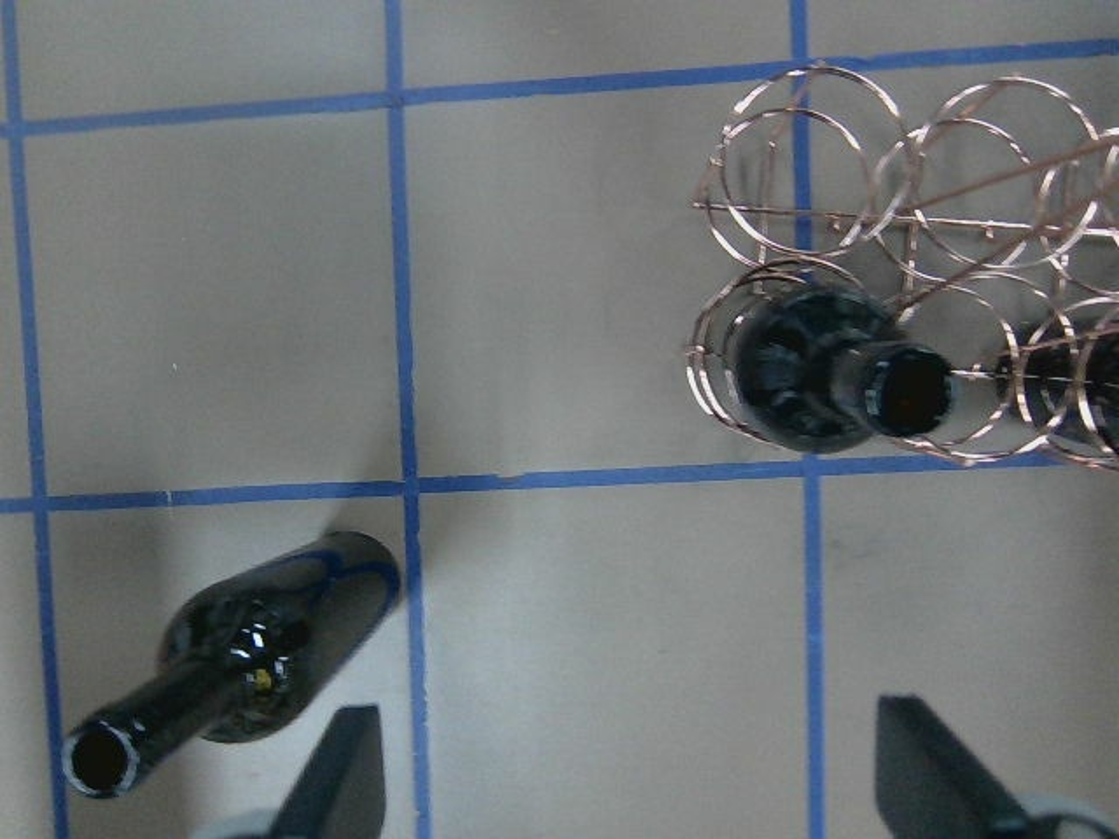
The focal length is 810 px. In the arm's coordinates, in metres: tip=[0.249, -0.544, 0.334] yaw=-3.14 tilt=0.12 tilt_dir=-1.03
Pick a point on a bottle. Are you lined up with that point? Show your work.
Bottle: at (254, 645)
Going straight down, the gripper lands at: (620, 521)
Gap right in the image ≈ -0.154 m
Gap up in the image ≈ -0.032 m
Image right, in the arm's axes = (cos(yaw), sin(yaw)) = (cos(-3.14), sin(-3.14)) = (-1.000, -0.002)
Image up, in the arm's axes = (-sin(yaw), cos(yaw)) = (0.002, -1.000)
Move = gap right × image right + gap up × image up = -0.154 × (-1.000, -0.002) + (-0.032) × (0.002, -1.000) = (0.154, 0.032) m
New position = tip + move = (0.249, -0.544) + (0.154, 0.032) = (0.403, -0.512) m
Distance to move = √(0.154² + 0.032²) = 0.157 m
Lined up (within 0.02 m)? 0.157 ≥ 0.02, so no
